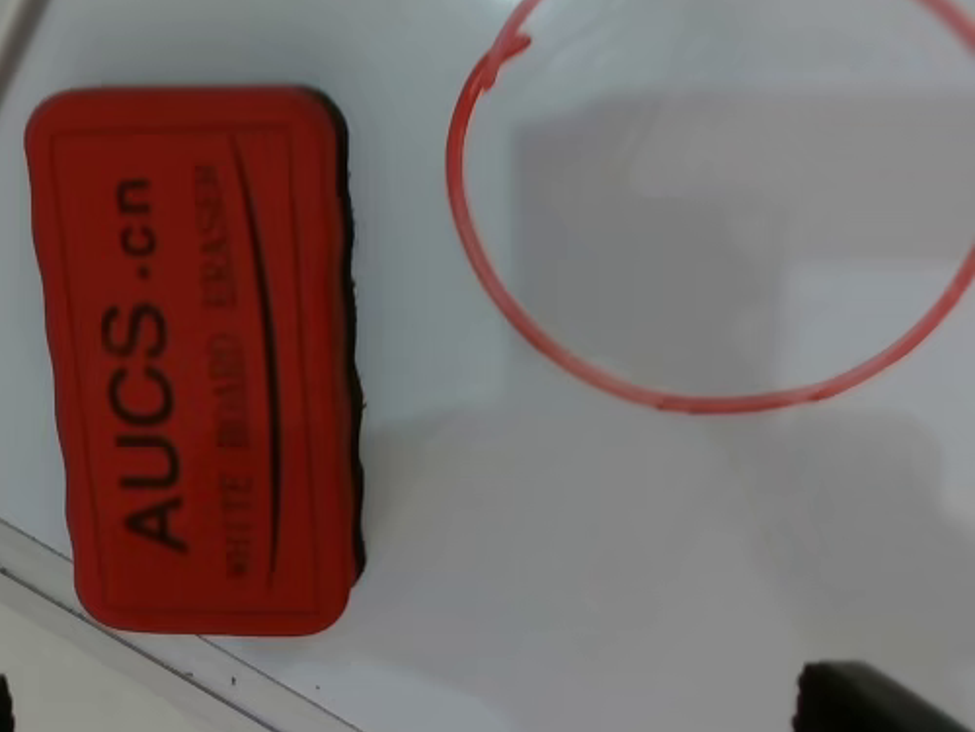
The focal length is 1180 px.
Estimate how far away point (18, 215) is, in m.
0.241
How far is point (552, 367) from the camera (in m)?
0.234
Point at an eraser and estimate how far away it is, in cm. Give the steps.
Location: (192, 209)
Opposite edges: (183, 90), (215, 632)
Size in pixels = sqrt((215 - 183)^2 + (632 - 90)^2) = 543 px
Physical size ≈ 10.4 cm
Depth = focal length * physical size / size in pixels = 1180 * 10.4 / 543 = 22.6 cm
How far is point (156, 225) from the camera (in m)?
0.216
